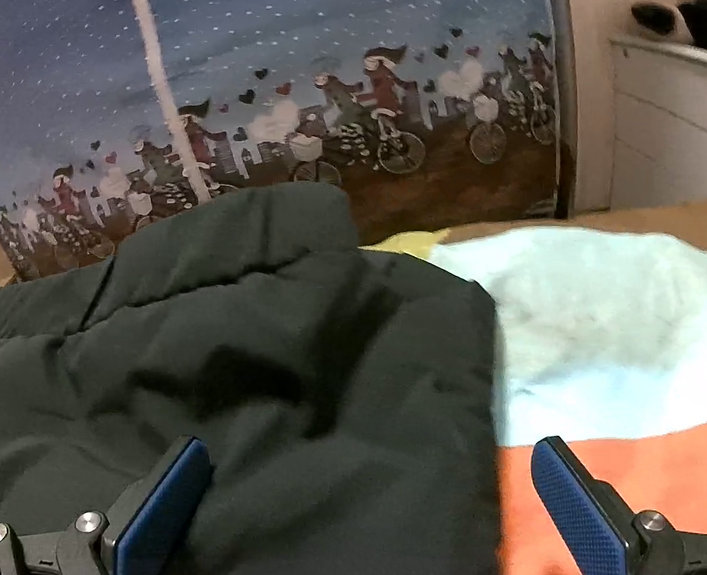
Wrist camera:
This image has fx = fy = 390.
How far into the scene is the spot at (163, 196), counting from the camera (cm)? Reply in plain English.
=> In this image, the depth of the spot at (163, 196) is roughly 71.9 cm.
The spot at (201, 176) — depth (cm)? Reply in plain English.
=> The spot at (201, 176) lies at roughly 70.2 cm from the camera.
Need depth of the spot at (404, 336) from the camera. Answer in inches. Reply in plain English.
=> The spot at (404, 336) lies at roughly 6.1 in from the camera.
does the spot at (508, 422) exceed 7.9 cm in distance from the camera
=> yep
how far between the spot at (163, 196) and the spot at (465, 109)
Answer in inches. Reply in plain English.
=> The segment joining the spot at (163, 196) and the spot at (465, 109) has a length of 24.8 in.
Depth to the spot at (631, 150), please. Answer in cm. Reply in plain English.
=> The spot at (631, 150) is at a depth of 69.3 cm.
